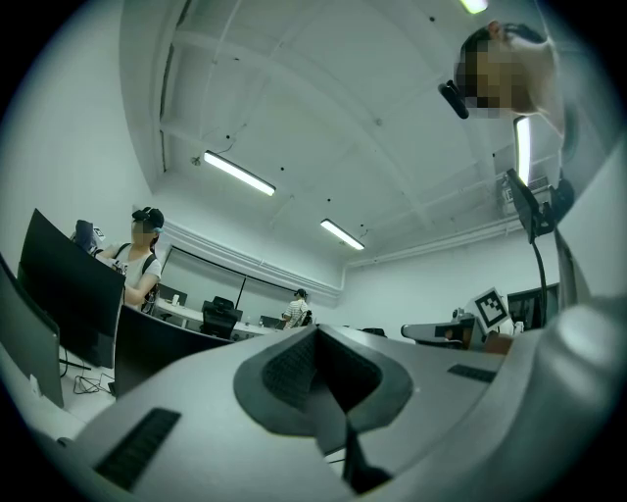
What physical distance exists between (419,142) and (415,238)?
7.394 ft

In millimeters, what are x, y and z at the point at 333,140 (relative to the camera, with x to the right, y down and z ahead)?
(280, -1603, 1843)

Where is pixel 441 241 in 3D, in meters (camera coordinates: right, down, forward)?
(2.608, -0.197, 2.489)

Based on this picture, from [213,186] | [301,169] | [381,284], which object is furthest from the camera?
[381,284]

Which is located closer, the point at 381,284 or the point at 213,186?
the point at 213,186

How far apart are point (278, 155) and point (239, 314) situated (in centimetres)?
308.9

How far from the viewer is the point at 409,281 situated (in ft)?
10.06

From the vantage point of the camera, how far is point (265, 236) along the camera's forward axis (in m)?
3.37

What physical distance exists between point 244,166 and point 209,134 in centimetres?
86.3

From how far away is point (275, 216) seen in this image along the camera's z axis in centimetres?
318.2

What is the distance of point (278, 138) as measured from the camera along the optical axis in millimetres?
1918

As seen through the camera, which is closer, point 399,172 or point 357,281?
point 399,172

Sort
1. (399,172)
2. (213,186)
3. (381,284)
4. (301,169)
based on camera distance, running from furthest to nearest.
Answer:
(381,284)
(213,186)
(301,169)
(399,172)

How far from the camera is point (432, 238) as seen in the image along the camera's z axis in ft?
9.26

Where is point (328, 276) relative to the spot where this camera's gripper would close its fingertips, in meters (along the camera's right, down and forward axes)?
(0.399, 0.672, 3.997)

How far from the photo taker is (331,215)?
3.29m

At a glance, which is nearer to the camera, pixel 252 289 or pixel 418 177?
pixel 418 177

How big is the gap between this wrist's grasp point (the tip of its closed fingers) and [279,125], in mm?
2525

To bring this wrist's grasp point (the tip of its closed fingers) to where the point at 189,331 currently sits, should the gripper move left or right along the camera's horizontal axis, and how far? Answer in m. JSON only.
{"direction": "left", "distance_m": 0.205}

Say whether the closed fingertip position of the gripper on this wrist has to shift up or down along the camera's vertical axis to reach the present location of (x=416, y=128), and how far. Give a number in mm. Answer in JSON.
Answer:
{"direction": "up", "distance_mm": 1671}

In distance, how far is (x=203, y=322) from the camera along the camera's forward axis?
1.79m

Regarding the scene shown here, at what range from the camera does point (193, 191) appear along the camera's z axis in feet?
8.65

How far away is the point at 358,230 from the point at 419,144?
2331 mm

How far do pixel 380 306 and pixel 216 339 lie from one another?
382.3 centimetres

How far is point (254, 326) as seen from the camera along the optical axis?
270.5 centimetres

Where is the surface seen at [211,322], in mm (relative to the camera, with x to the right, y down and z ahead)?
(-1412, 972, 1676)

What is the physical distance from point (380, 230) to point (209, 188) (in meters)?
4.22
